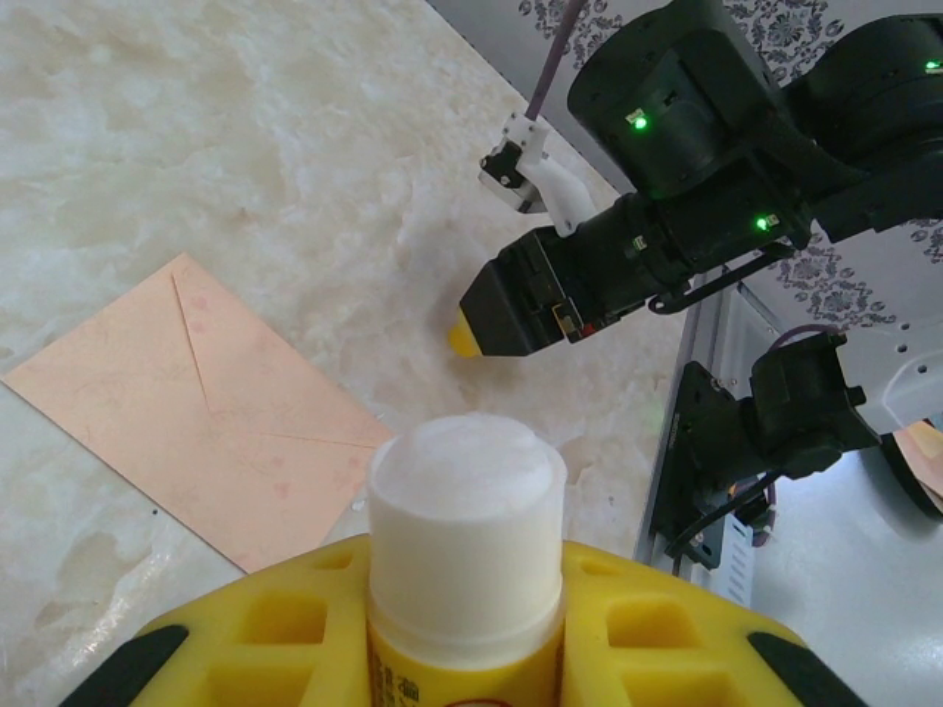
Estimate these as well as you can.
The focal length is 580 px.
Q: Would turning the camera left reduce the error in centring the half-hidden envelope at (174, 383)?
1: yes
2: no
A: 1
Q: To drag the half-hidden envelope toward the middle of the image, which side of it do you hold, left or right?
1: right
2: left
A: 1
